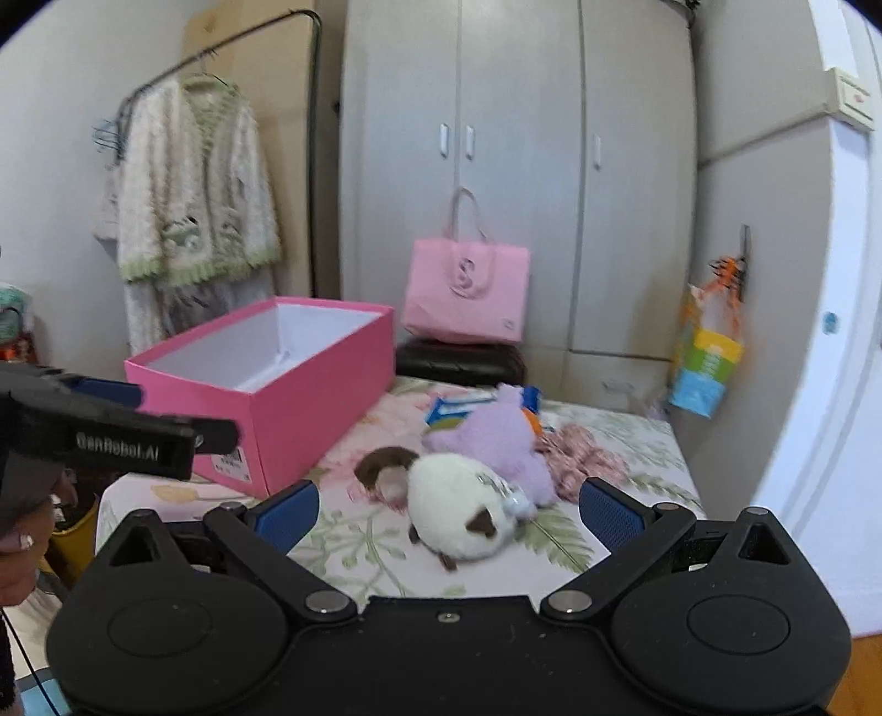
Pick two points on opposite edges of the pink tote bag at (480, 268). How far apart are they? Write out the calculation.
True span: about 31.8 cm
Opposite edges: (411, 258), (528, 275)
Apparent span = sqrt((528 - 411)^2 + (275 - 258)^2) = 118 px
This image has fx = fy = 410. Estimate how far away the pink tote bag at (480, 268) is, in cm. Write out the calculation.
Depth = focal length * true span / apparent span = 410 * 31.8 / 118 = 110.5 cm
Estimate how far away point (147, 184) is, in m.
0.760
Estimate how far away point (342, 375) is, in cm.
42.5
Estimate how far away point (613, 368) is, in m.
1.198
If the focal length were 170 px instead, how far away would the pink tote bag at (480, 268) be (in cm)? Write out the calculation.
Depth = focal length * true span / apparent span = 170 * 31.8 / 118 = 45.8 cm
